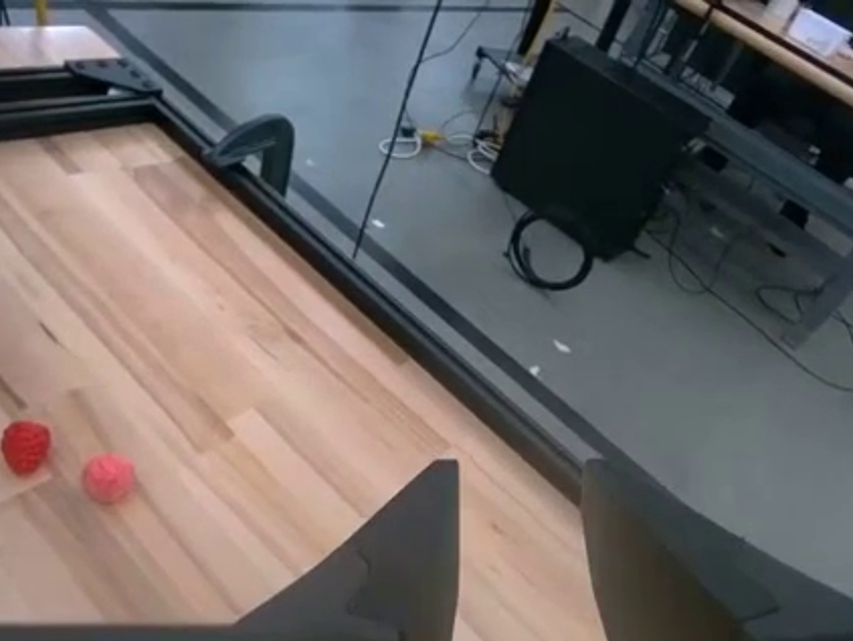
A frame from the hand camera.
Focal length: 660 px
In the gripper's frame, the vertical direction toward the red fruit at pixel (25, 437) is down.
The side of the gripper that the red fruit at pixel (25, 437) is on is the left.
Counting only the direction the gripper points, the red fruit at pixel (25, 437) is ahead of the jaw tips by 21 centimetres.
